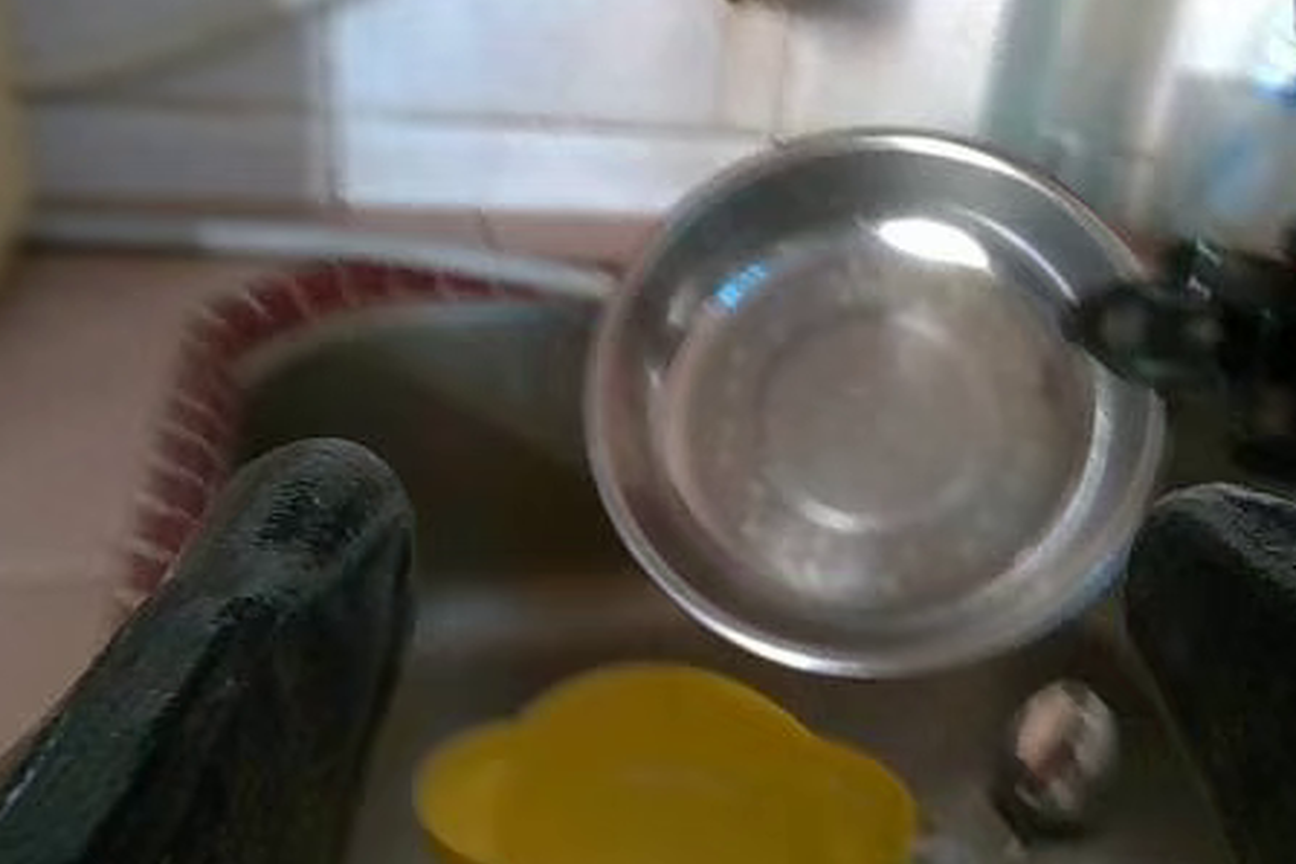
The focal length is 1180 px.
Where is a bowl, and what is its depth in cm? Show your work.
Pixel: (859, 453)
Edge pixels: (824, 138), (918, 672)
Span in pixels = sqrt((918 - 824)**2 + (672 - 138)**2) = 542 px
Physical span ~ 15.3 cm
Depth = focal length * physical span / span in pixels = 1180 * 15.3 / 542 = 33.3 cm
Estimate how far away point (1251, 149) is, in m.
0.517
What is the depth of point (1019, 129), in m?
0.504
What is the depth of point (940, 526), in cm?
33.1
